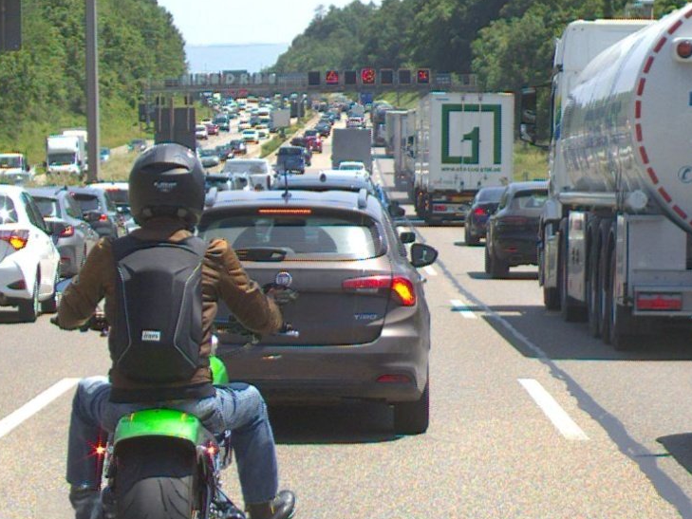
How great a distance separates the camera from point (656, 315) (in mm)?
29605

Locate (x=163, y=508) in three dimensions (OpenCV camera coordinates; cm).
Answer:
(-59, 80, 1054)

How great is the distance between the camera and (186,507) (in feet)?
34.2

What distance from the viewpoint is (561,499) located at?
15.9 metres

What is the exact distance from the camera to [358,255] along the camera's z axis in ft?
62.4

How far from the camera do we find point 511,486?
16628mm

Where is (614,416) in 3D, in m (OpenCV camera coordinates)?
(1.79, 1.03, 21.61)

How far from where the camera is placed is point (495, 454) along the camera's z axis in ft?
61.1

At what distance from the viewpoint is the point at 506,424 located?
2076cm

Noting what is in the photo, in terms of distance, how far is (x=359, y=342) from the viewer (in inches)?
747

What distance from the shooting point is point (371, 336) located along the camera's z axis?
62.0 ft
